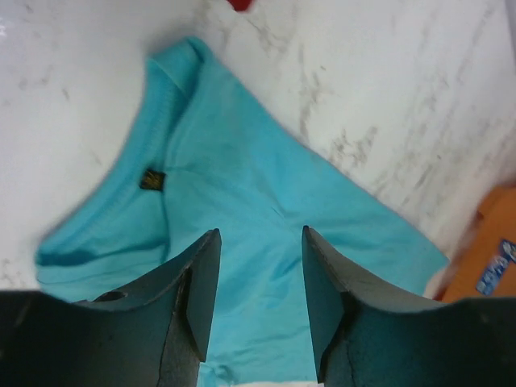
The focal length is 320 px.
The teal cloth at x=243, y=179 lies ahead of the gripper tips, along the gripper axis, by 11.1 centimetres.
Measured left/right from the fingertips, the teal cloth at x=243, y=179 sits 1.6 centimetres to the left.
